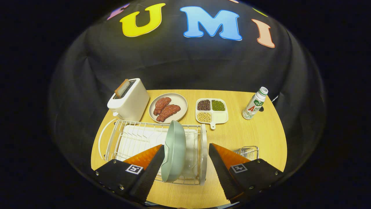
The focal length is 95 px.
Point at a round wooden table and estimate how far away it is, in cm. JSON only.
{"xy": [255, 136], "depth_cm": 34.0}
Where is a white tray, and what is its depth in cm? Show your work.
Position in the image: (213, 113)
Opposite edges: (195, 114), (228, 114)
Size in the image = 228 - 195 = 33 px
Actual size ~ 15.8 cm
Depth = focal length * actual size / size in the image = 95 * 15.8 / 33 = 45.5 cm
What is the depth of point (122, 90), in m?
0.362
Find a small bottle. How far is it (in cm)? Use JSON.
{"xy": [255, 103], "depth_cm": 32.3}
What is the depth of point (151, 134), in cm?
37.3
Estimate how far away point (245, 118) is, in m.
0.414
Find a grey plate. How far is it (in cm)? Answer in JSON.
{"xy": [178, 100], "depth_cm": 51.2}
